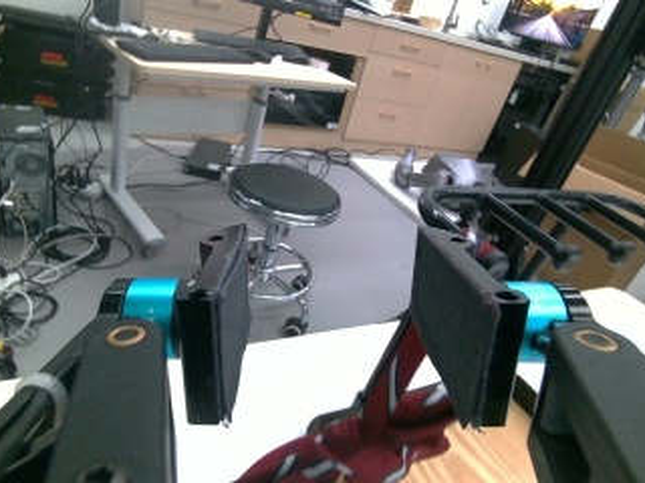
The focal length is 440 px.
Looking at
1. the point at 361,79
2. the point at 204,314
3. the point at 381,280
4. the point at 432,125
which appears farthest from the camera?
the point at 432,125

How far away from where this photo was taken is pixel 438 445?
0.642 feet

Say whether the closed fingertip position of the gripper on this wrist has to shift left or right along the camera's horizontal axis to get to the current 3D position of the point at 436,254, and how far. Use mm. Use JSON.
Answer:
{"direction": "right", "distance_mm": 23}

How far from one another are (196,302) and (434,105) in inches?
127.38

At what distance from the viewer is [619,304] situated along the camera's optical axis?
63.6 cm

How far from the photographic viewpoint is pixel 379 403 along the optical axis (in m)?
0.181

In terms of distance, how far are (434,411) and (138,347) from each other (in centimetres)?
13.9

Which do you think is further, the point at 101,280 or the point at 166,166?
the point at 166,166

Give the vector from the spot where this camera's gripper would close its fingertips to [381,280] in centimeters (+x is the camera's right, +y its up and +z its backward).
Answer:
(22.9, -14.7, -162.7)

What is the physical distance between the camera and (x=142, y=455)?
0.043m

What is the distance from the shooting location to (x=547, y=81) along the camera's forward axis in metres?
3.503

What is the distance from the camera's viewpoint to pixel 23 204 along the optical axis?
1.285 meters

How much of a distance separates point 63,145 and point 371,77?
5.898 feet

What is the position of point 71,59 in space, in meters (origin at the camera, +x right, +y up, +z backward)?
(-1.281, 0.932, -2.132)

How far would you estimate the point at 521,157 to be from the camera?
2958 mm

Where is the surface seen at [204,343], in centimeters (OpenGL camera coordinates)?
(-2.0, -1.7, -7.4)

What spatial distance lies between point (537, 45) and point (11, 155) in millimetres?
3624

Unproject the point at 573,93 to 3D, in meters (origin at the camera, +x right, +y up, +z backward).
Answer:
(0.670, 0.398, -1.218)

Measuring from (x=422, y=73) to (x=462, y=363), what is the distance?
10.097ft

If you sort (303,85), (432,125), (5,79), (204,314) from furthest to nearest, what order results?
(432,125), (5,79), (303,85), (204,314)

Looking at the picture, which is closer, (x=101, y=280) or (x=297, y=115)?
(x=101, y=280)

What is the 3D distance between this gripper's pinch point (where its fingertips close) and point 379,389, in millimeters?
88

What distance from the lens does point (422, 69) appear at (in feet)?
9.421

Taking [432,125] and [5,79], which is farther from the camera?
[432,125]

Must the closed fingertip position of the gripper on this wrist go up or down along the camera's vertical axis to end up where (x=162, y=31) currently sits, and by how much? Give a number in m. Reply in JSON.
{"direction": "up", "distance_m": 0.718}

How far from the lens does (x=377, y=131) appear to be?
9.806 ft

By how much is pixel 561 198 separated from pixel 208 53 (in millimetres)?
1265
